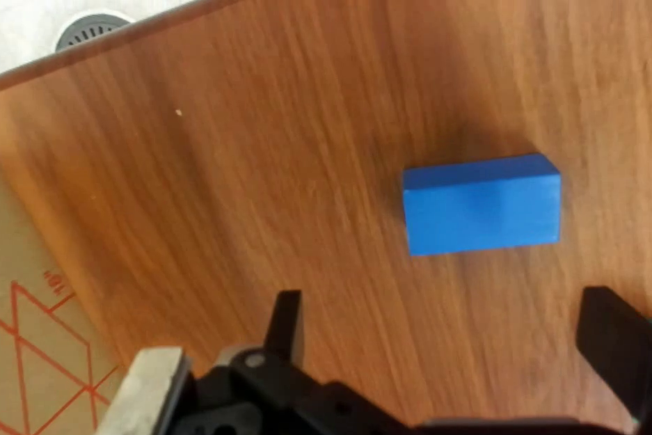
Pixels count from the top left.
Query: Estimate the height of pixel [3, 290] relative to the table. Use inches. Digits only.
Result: 0.9
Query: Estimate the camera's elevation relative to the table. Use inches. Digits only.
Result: 8.6
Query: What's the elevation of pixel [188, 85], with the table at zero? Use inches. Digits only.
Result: 0.0
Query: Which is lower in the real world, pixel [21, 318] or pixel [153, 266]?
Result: pixel [153, 266]
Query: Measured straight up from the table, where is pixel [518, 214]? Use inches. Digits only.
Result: 1.2
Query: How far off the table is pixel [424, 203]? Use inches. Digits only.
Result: 1.2
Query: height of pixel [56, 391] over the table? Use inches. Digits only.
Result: 1.3
